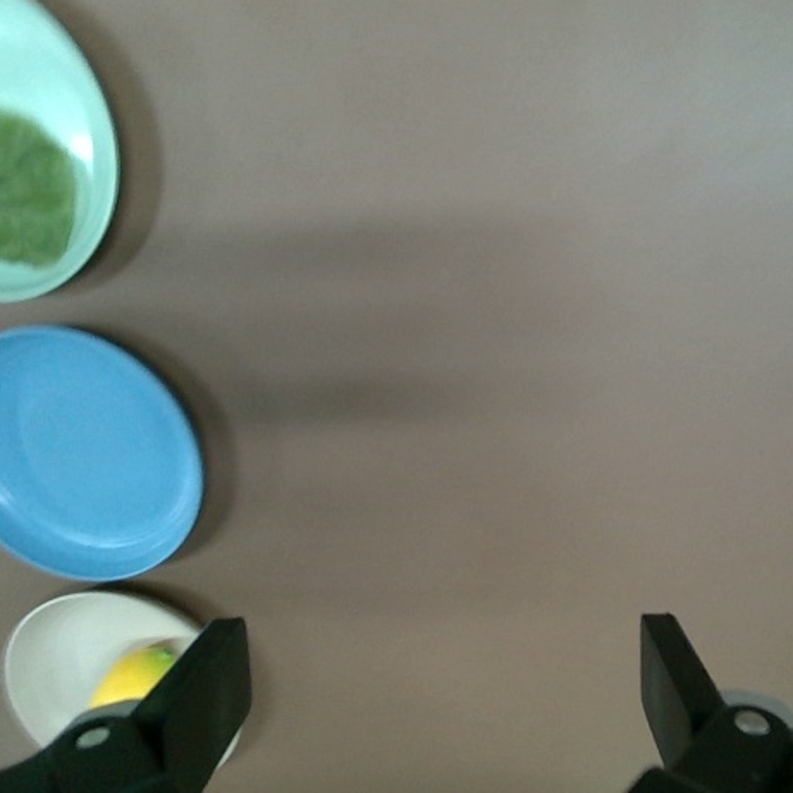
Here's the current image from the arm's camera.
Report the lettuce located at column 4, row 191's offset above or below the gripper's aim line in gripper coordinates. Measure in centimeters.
Move 15.3 centimeters up.
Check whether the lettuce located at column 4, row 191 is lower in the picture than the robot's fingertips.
No.
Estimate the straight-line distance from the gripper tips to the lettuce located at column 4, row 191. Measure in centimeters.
44.9 centimeters, roughly.
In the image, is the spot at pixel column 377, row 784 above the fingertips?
No.
